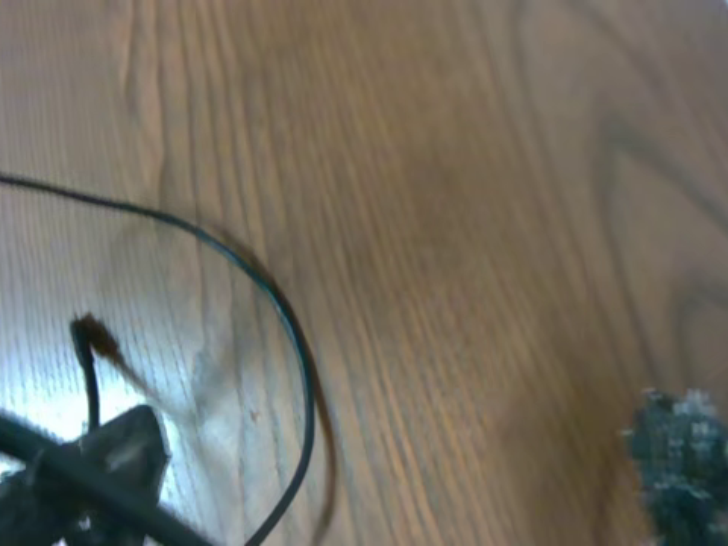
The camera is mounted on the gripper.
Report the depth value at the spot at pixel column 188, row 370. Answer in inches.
9.6 in.
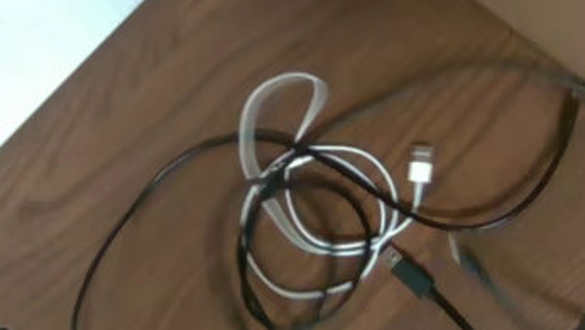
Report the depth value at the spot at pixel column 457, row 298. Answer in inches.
14.6 in.
